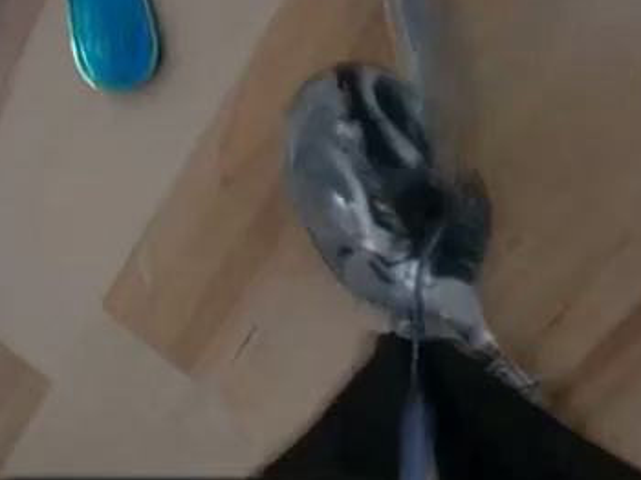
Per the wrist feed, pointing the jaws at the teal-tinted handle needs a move up.
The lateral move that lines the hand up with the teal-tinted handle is 6.1 cm to the left.
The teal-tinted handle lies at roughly 11.6 cm from the camera.
